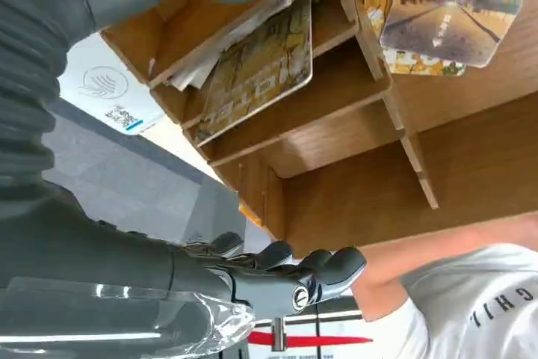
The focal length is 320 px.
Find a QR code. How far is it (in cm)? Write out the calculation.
Pixel: (117, 114)
Endpoints: (112, 109), (130, 124)
Apparent size = √((130 − 112)² + (124 − 109)²) = 23 px
Real size ≈ 1.7 cm
Distance = focal length × real size / apparent size = 320 × 1.7 / 23 = 23.7 cm
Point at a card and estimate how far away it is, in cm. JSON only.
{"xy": [451, 30], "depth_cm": 15.2}
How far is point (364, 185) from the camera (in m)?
0.201
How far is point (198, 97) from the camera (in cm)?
17.0
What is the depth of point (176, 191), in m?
2.058
